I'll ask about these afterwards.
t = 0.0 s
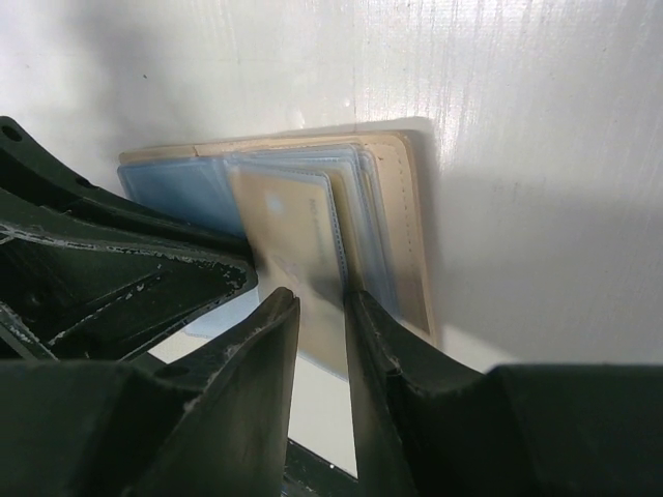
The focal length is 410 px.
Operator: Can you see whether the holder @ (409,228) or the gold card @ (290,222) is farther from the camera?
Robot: The gold card.
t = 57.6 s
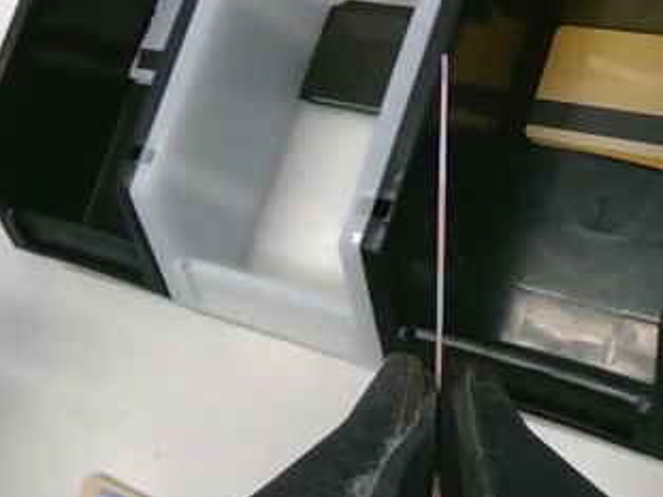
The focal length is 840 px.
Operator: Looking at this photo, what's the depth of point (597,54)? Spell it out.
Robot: Thirty-five centimetres.
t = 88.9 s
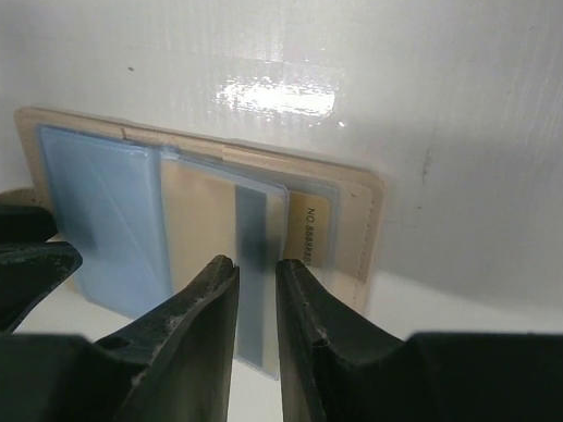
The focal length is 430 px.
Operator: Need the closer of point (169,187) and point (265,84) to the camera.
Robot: Point (265,84).
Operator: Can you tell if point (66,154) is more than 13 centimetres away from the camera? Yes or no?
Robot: Yes.
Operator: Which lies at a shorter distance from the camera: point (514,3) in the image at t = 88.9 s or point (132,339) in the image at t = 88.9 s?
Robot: Point (132,339) in the image at t = 88.9 s.
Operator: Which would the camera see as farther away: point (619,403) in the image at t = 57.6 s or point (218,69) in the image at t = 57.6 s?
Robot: Point (218,69) in the image at t = 57.6 s.
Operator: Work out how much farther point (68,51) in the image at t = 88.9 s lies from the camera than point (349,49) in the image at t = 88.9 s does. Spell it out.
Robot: Three centimetres.
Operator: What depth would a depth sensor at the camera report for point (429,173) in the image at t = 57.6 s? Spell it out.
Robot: Thirty-one centimetres.
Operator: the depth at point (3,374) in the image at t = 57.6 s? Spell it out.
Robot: Fifty centimetres.
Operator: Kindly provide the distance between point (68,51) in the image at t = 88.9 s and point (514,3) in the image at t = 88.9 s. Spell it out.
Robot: Fifteen centimetres.
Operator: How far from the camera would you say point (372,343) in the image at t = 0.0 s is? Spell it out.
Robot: Nine centimetres.
